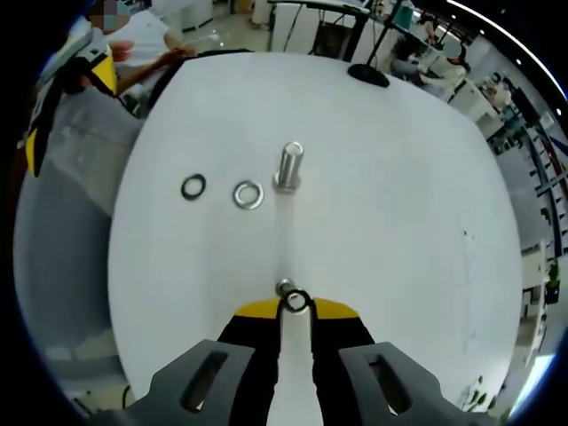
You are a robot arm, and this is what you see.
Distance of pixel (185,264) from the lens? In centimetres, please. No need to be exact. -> approximately 18 cm
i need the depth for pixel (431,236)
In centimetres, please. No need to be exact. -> approximately 23 cm
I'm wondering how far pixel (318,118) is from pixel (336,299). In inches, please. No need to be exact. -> approximately 10 in
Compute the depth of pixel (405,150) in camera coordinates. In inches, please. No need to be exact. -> approximately 11 in
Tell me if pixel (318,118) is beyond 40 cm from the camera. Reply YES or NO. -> NO
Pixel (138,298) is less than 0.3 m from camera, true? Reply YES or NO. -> YES
